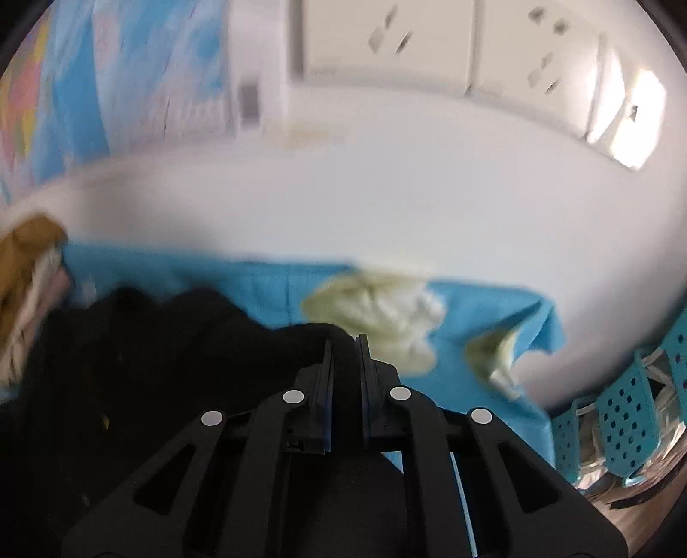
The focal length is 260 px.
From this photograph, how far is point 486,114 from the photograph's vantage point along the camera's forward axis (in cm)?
10.8

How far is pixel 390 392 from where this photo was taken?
0.071m

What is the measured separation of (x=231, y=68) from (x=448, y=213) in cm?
16.0

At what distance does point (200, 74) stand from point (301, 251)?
147mm

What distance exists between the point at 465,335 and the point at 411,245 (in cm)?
9.1

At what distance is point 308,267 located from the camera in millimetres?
197

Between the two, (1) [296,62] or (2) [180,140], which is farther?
(2) [180,140]

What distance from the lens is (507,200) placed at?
143 millimetres

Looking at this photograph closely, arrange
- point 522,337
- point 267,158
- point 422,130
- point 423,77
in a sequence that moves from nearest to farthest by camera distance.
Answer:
point 423,77 → point 422,130 → point 267,158 → point 522,337

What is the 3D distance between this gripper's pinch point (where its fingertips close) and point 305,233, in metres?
0.092

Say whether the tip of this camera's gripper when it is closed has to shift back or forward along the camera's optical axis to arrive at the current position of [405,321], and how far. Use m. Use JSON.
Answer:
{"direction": "forward", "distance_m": 0.066}

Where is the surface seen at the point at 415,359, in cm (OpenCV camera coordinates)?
(5.7, 6.7, 19.9)

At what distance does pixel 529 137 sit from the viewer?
0.360 feet

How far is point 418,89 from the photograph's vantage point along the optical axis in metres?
0.107

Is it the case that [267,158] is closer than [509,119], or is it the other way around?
[509,119]

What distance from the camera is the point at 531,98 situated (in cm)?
9.2

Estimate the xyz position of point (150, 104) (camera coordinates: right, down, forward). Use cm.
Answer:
(-13.2, -11.6, 11.5)

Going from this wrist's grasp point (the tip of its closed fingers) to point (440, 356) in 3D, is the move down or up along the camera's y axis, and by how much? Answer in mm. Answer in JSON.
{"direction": "down", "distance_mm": 29}

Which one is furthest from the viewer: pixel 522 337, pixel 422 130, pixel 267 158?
pixel 522 337

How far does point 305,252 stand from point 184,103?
5.54 inches

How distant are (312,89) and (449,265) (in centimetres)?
15.1

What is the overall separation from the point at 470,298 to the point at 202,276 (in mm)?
218

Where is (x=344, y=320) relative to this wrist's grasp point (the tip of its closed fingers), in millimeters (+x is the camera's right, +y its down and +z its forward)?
(-1, -3, 66)

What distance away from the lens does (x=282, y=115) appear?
126mm

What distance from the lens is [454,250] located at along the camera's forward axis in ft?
0.587

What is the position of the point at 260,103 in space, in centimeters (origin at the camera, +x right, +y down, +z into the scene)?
(-4.7, -9.7, 12.0)

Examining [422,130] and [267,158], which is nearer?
[422,130]
